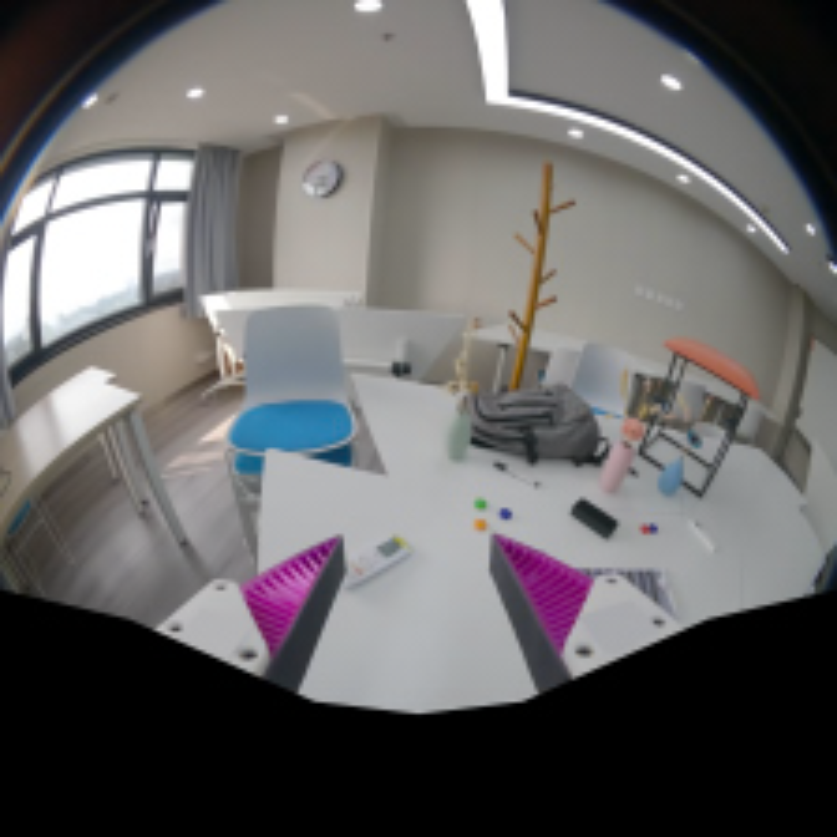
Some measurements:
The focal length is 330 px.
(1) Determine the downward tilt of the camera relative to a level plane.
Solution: 28 degrees.
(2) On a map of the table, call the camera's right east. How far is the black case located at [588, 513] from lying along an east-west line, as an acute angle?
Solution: 52 degrees.
